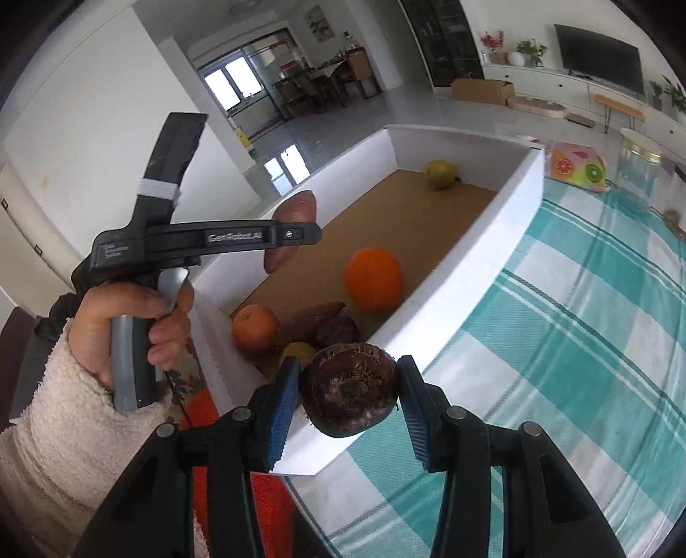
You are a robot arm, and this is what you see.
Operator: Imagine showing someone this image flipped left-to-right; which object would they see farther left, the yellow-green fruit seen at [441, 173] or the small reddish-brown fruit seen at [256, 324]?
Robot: The yellow-green fruit.
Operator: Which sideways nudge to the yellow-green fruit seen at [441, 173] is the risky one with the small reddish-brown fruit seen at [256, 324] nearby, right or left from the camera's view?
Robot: Left.
